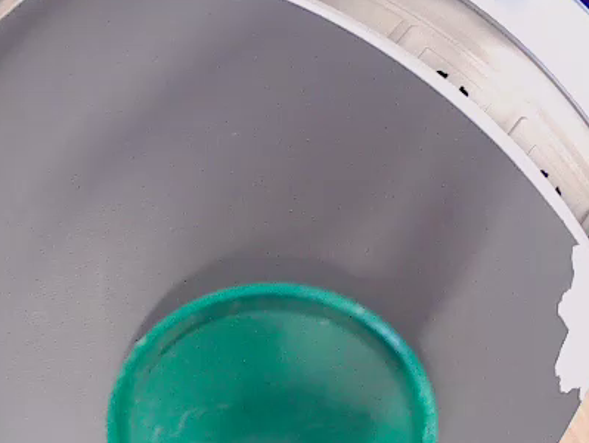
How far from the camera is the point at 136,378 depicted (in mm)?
90

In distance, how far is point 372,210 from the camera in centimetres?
10.5

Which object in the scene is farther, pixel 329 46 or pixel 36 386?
pixel 329 46

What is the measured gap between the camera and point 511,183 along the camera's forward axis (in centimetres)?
11.1

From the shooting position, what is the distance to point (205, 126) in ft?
0.346

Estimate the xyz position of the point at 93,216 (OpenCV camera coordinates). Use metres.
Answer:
(-0.053, -0.003, 0.098)

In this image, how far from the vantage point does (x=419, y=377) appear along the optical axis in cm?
9.2

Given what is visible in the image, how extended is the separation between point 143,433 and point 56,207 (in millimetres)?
66

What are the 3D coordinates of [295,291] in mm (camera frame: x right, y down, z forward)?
(0, 16, 94)

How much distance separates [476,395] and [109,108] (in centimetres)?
13.3

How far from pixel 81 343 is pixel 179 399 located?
30mm

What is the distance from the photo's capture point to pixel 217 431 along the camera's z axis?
90 mm

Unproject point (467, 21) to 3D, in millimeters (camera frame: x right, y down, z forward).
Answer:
(84, -106, 152)

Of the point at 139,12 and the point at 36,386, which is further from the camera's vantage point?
the point at 139,12

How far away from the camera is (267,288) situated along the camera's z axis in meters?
0.094

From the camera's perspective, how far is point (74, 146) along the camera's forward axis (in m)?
0.102

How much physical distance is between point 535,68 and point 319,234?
15.5 cm

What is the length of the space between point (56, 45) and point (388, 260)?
144 millimetres

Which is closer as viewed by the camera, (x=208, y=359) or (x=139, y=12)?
(x=208, y=359)

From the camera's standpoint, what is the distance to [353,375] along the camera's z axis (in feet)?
0.312

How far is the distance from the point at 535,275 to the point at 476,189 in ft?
0.108
